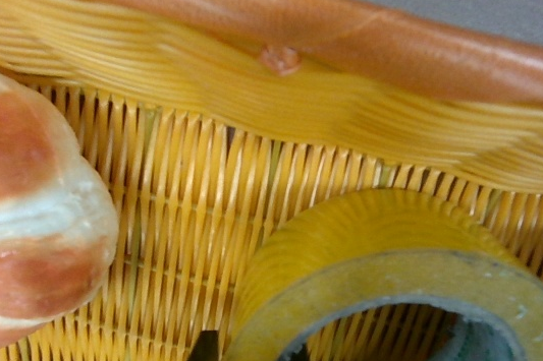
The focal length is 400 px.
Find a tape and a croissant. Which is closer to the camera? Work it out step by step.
Tape: pixel (403, 317), depth ≈ 17.3 cm
Croissant: pixel (11, 227), depth ≈ 10.6 cm
Comparison: 10.6 < 17.3
Closer: croissant
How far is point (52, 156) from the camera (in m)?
0.113
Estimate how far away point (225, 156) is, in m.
0.146
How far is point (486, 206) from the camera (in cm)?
14.9
